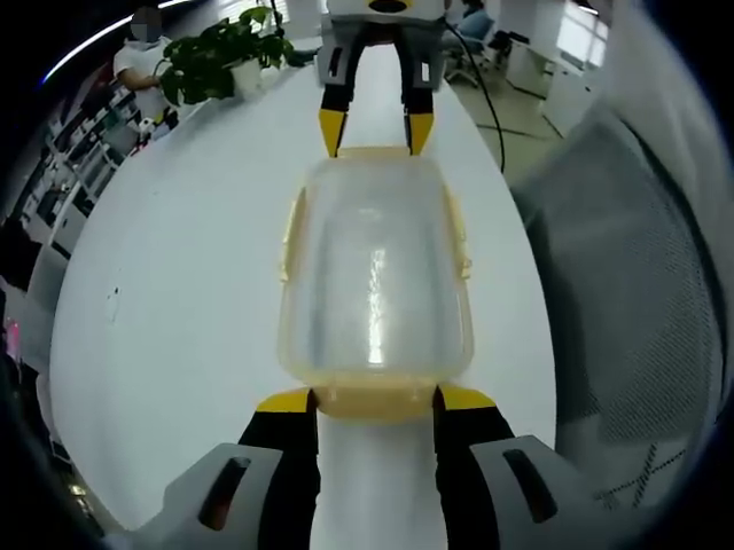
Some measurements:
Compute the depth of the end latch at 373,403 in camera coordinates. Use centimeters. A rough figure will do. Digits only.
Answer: 11
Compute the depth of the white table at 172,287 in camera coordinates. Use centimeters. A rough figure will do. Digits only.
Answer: 22
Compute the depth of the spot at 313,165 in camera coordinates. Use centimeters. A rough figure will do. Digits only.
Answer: 29
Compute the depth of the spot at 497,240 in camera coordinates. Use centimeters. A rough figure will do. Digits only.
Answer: 23
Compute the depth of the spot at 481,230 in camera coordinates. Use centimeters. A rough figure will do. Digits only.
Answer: 24
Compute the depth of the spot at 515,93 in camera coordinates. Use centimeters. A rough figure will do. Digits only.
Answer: 216
